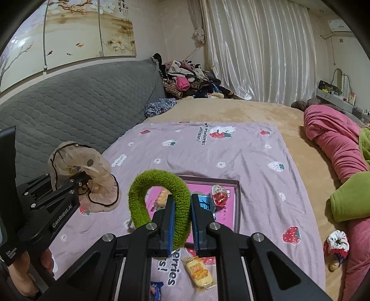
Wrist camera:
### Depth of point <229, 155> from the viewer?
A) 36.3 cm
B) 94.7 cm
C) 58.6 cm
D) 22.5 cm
C)

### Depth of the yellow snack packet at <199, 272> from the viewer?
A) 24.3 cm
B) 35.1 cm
A)

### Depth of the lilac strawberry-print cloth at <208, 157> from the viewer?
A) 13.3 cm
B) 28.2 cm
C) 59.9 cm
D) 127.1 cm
C)

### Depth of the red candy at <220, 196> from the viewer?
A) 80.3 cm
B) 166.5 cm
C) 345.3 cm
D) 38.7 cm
D)

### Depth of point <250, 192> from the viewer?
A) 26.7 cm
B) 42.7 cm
B)

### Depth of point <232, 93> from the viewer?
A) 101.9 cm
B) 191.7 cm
B)

